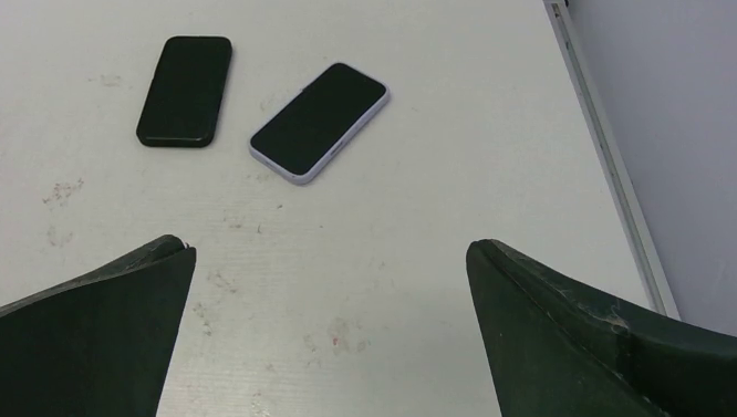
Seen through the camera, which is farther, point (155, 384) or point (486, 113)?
point (486, 113)

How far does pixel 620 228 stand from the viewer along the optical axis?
45.0 centimetres

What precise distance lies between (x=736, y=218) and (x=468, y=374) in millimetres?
244

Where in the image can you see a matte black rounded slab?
[186,90]

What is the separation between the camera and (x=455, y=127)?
19.52 inches

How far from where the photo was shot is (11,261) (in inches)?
15.32

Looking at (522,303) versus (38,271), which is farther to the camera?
(38,271)

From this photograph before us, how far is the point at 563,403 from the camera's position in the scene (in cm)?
9.3

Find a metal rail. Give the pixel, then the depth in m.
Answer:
(601, 131), 0.514 m

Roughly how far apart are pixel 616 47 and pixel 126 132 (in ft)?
1.763

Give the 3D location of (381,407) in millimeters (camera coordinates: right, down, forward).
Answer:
(9, 145, 358)

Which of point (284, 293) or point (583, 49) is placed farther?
point (583, 49)

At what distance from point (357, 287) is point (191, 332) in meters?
0.137

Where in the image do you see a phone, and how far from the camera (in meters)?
(321, 120), 0.474 meters

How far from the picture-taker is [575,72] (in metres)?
0.561

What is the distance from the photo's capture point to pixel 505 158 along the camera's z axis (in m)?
0.480

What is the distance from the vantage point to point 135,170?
1.453ft

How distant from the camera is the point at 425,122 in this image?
1.629ft

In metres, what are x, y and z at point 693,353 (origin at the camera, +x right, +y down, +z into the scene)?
(0.039, 0.018, 0.061)

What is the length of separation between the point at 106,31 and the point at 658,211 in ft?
2.035
